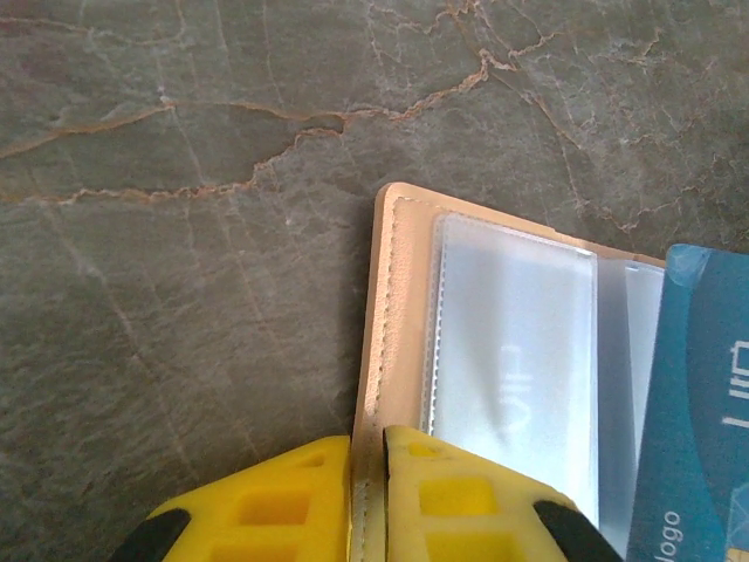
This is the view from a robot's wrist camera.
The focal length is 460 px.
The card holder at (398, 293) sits 3.4 cm from the gripper's fingertips.
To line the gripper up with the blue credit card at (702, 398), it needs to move 7.8 cm right.
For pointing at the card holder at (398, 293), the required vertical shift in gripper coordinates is up.
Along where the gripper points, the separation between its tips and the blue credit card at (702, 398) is 1.7 cm.
